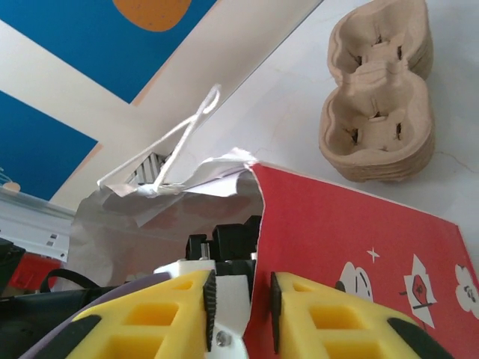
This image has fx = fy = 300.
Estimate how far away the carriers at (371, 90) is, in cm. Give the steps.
Actual size ≈ 9.5 cm
Edges: (333, 90), (428, 90)
Size in pixels = 428 − 333 = 95 px
Distance from the camera = focal length × actual size / size in pixels = 300 × 9.5 / 95 = 30.0 cm
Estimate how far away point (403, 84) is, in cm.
29.8
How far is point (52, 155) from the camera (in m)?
0.690
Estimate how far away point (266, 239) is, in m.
0.110
